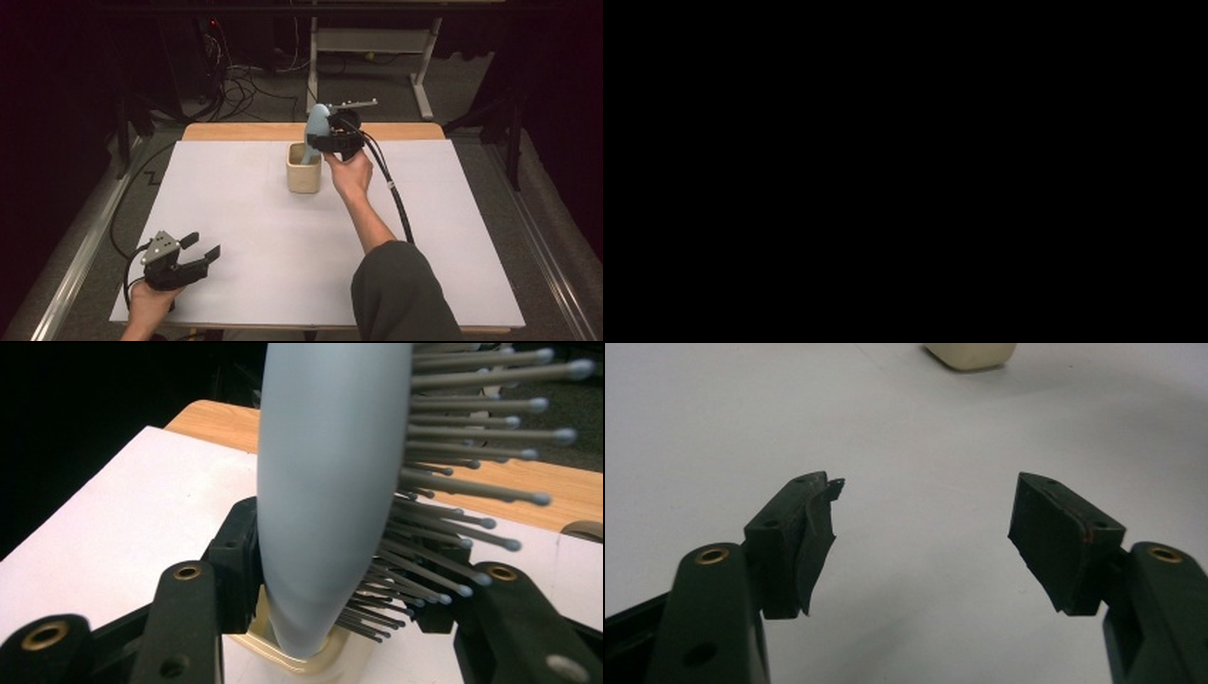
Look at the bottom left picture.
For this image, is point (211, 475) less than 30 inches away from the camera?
yes
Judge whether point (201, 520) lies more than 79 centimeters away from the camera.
no
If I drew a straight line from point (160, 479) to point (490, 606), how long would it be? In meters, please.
Approximately 0.394 meters.
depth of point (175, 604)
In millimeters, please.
Close to 61 millimeters.
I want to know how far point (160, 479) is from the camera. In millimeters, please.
387 millimeters.
